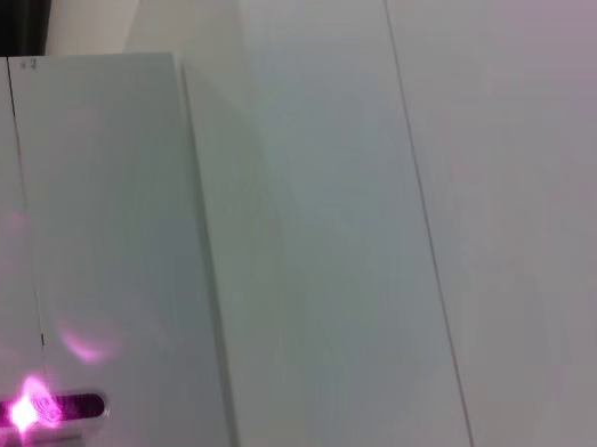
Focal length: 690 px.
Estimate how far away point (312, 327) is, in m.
1.018
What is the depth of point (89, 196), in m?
1.404
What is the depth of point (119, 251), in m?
1.400
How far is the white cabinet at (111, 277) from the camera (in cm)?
136.8
